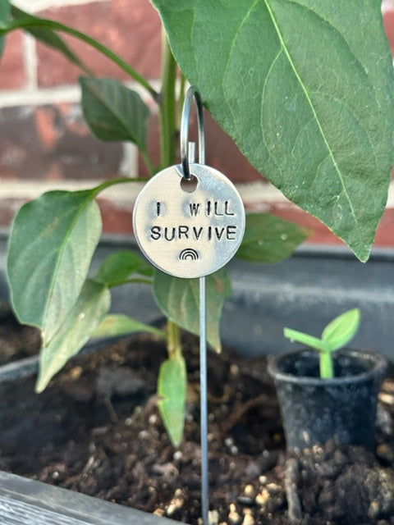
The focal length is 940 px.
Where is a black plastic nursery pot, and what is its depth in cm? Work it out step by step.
Location: (328, 398)
Edge pixels: (278, 399), (377, 396)
Span in the image = sqrt((377 - 278)^2 + (399 - 396)^2) = 99 px
Real span: about 3.6 cm
Distance = focal length * real span / span in the image = 940 * 3.6 / 99 = 34.2 cm
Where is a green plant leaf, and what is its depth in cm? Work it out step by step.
Location: (52, 257)
Edge pixels: (34, 324), (68, 191)
Span in the image = sqrt((68 - 34)^2 + (324 - 191)^2) = 137 px
Real span: about 4.7 cm
Distance = focal length * real span / span in the image = 940 * 4.7 / 137 = 32.2 cm
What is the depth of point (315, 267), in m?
0.45
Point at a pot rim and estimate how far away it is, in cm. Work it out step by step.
Location: (332, 381)
Edge pixels: (268, 370), (387, 365)
Span in the image = sqrt((387 - 268)^2 + (370 - 365)^2) = 119 px
Real span: about 4.4 cm
Distance = focal length * real span / span in the image = 940 * 4.4 / 119 = 34.8 cm
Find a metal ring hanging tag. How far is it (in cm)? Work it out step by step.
Location: (189, 212)
Edge pixels: (187, 277), (192, 87)
Span in the image = sqrt((192 - 187)^2 + (277 - 87)^2) = 190 px
Real span: about 5.5 cm
Distance = focal length * real span / span in the image = 940 * 5.5 / 190 = 27.2 cm
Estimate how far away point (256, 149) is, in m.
0.27
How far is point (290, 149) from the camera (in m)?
0.27
